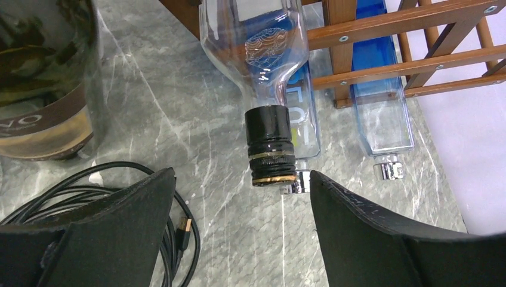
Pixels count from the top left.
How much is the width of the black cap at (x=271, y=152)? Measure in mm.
Approximately 27 millimeters.
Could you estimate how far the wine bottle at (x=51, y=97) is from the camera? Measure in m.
0.097 meters, roughly.
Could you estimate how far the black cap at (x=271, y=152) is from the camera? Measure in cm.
About 15.2 centimeters.
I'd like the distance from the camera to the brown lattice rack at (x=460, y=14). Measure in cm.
Around 19.2 centimeters.
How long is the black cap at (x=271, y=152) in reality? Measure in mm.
I'd say 47 millimeters.
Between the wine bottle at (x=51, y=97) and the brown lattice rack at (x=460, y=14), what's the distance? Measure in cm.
Estimated: 26.5 centimeters.
